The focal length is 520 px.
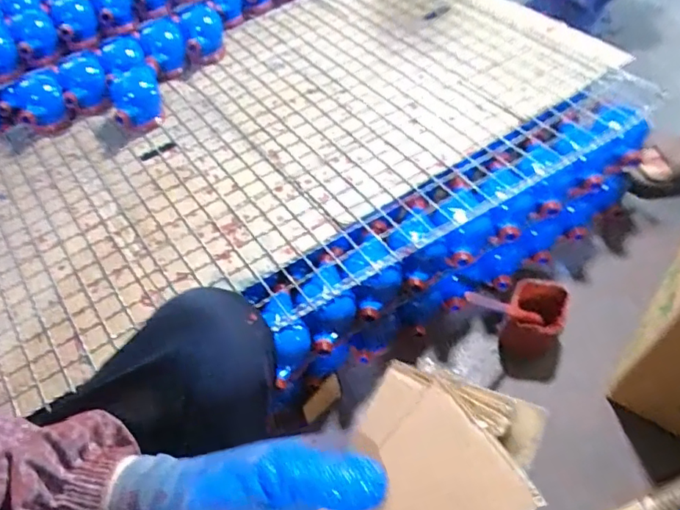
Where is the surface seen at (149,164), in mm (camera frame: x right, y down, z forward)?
(-329, -154, 878)

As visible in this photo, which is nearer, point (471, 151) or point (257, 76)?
point (471, 151)

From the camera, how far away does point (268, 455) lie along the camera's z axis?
25.3 centimetres

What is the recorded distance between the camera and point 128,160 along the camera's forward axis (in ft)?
2.899

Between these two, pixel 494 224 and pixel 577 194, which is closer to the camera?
pixel 494 224

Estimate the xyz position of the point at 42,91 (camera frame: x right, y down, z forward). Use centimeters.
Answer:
(-53.2, -29.1, 89.8)

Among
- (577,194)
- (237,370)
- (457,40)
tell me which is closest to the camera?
(237,370)

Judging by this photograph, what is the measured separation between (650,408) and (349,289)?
1.461ft

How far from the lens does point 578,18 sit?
51.91 inches

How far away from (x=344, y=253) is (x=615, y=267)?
55.2cm

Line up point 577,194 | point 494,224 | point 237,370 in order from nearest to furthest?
1. point 237,370
2. point 494,224
3. point 577,194

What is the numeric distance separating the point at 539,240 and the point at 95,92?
2.691 feet

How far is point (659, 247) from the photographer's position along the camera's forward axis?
3.309ft

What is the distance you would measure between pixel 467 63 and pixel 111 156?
2.153ft

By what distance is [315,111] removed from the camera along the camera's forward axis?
952 millimetres

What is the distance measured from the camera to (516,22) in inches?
45.41

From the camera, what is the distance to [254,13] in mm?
1250

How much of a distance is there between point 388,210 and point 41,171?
0.596m

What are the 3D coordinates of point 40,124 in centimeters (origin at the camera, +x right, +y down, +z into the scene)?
(-54.5, -23.7, 91.0)

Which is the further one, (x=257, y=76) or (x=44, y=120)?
(x=257, y=76)

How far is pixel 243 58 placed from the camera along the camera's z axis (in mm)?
1050

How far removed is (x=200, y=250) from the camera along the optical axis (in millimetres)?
753

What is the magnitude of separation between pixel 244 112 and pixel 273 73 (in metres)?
0.133
